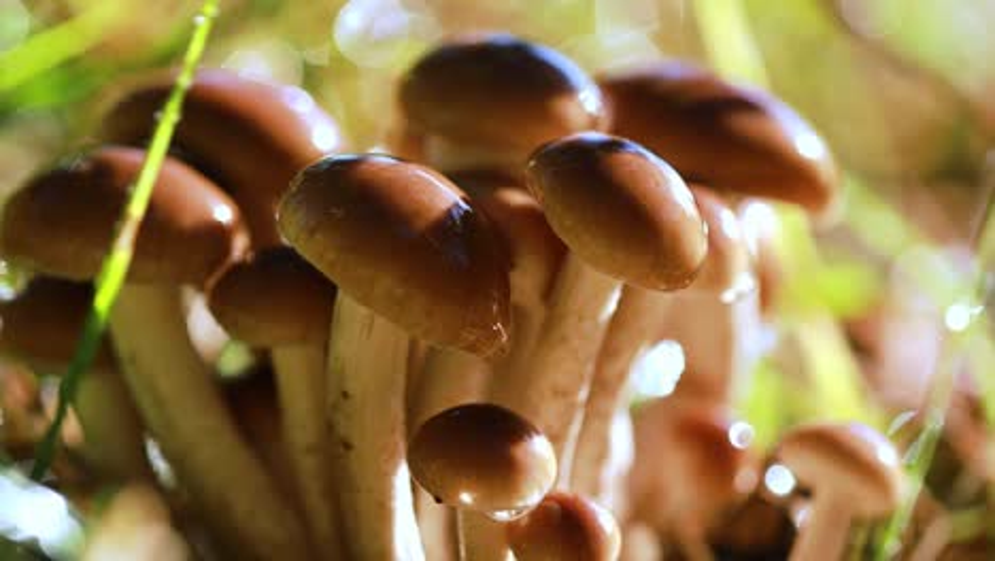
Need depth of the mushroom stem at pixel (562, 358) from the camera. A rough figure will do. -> 239mm
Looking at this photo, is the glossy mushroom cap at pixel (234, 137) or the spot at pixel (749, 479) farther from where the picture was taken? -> the spot at pixel (749, 479)
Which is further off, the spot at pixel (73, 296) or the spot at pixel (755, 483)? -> the spot at pixel (755, 483)
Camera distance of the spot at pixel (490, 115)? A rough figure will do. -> 232mm
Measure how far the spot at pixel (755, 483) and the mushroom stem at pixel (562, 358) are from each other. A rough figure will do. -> 60mm
